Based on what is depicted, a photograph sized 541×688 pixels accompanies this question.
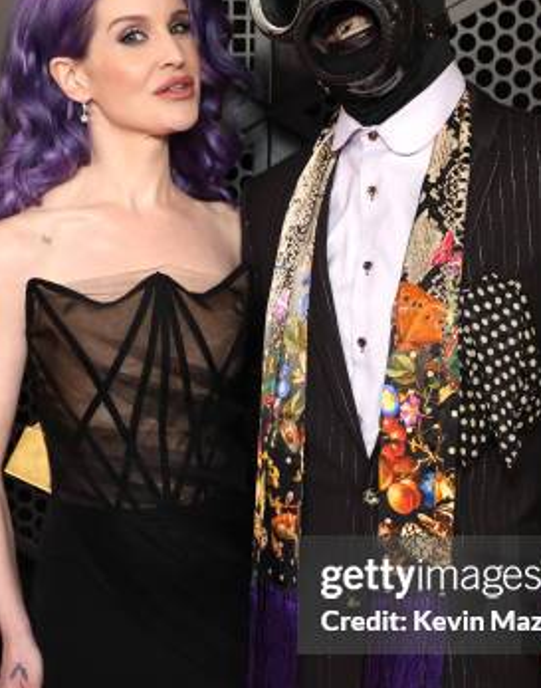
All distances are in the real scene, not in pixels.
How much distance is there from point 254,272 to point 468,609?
1.96 ft

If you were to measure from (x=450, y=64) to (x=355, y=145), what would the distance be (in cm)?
16

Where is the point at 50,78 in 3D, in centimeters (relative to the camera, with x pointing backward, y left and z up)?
(-208, 33, 39)

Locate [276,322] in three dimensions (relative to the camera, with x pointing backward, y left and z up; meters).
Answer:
(-1.84, -0.01, 0.03)

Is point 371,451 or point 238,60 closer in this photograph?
point 371,451

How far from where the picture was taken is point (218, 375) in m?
2.01

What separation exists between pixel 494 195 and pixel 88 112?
0.68 metres

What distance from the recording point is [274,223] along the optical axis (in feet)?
6.53

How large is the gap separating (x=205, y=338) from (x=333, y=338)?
1.01 ft

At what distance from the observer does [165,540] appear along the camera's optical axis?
6.57 ft

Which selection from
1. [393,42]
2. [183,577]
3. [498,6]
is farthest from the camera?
[498,6]

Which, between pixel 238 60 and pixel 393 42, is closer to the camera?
pixel 393 42

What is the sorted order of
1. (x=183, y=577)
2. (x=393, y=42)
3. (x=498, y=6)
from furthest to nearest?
(x=498, y=6) → (x=183, y=577) → (x=393, y=42)

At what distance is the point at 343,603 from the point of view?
5.81 ft

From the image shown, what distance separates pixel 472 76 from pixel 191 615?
1.06 meters

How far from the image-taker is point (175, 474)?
200 cm

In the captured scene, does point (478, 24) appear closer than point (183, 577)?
No

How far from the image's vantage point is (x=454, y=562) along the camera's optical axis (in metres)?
1.74

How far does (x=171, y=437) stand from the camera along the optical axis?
1999 mm

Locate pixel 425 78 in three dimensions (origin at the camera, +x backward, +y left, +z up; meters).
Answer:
(-1.76, -0.20, 0.34)

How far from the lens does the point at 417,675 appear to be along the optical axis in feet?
5.77

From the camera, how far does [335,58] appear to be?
173 centimetres

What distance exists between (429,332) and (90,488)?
0.60 meters
